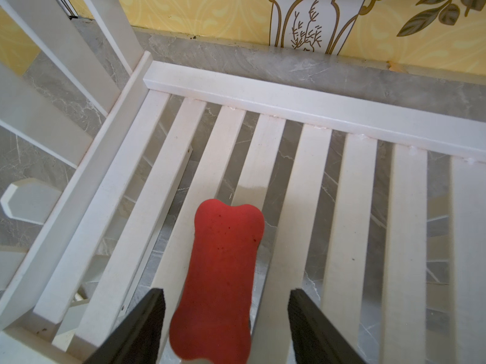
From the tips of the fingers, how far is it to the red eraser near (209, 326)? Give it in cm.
1.2
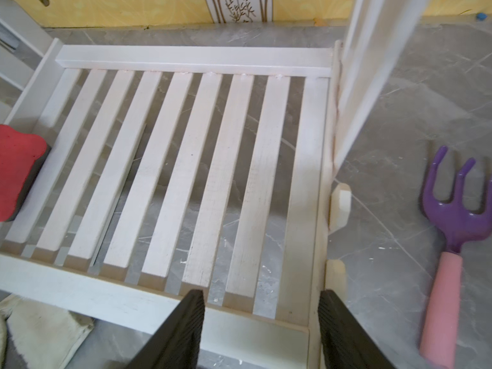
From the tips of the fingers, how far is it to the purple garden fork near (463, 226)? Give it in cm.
27.3
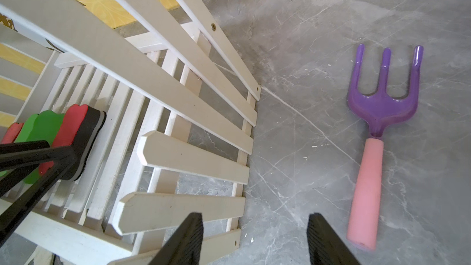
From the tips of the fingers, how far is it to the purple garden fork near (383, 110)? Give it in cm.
21.2
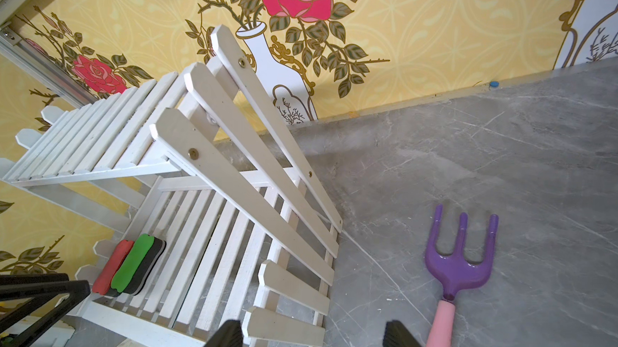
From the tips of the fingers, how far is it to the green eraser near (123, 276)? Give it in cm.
32.1
